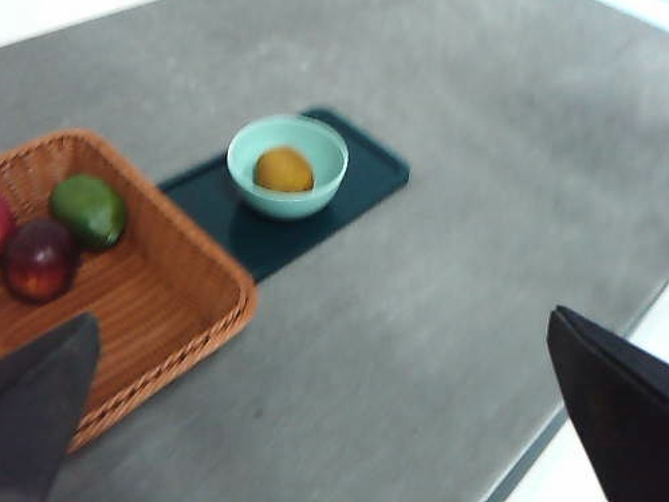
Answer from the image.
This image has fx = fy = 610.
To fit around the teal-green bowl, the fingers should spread 4.8 in.
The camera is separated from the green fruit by 21.1 in.
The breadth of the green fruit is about 2.0 in.
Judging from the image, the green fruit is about 2.9 in long.
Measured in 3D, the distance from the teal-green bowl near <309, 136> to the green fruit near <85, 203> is 9.6 in.
